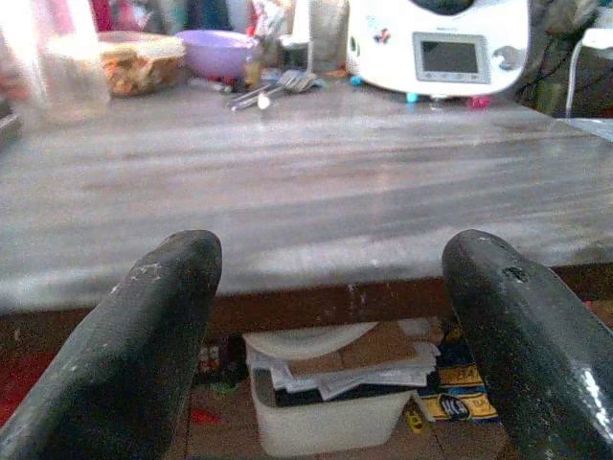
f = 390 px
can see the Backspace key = no
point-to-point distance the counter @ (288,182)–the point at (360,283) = 12.4 centimetres
